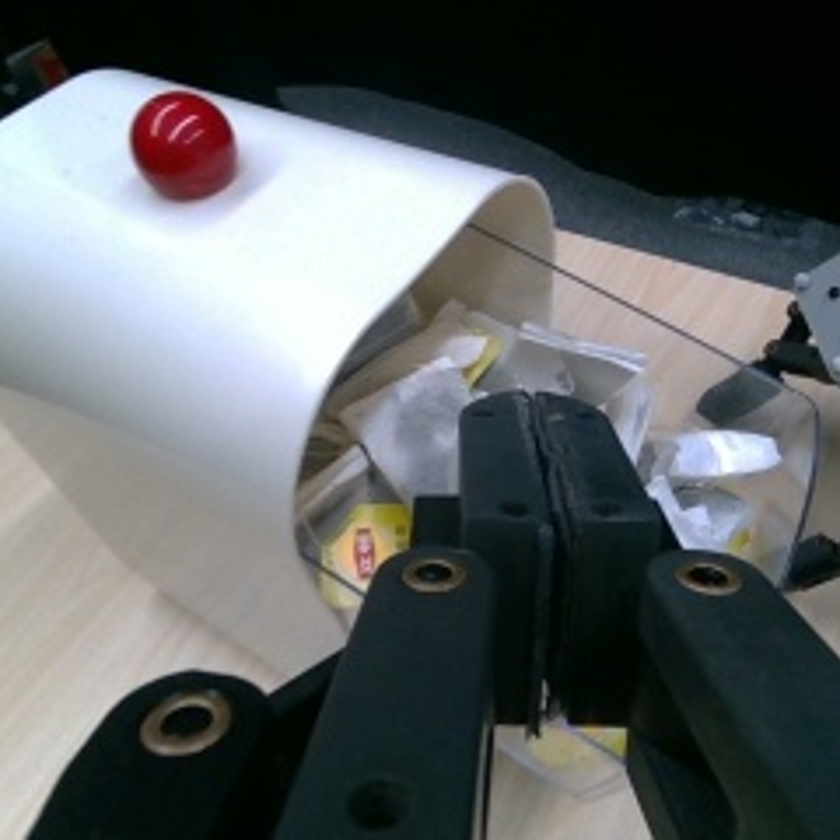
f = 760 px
Would you mind estimating how wide the red knob is? Measure in cm. Tell me briefly.
=> Roughly 2.3 cm.
Report the depth value at the red knob. Measure in cm. Tell me briefly.
=> Approximately 18.5 cm.
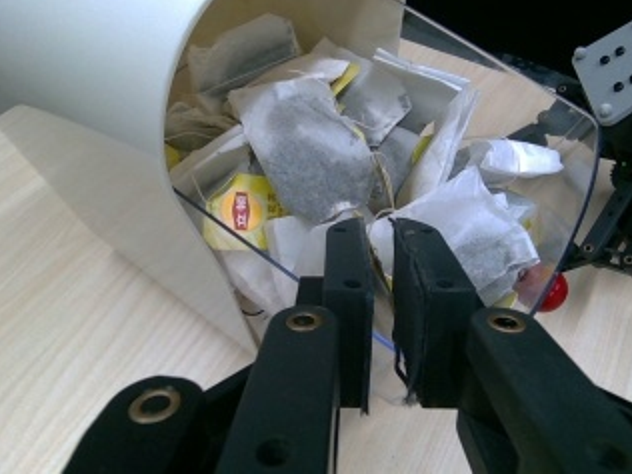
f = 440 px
Report the depth value at the white tea bag seen at <315, 155>. Measure in cm. Tell me briefly.
=> Approximately 15.7 cm.
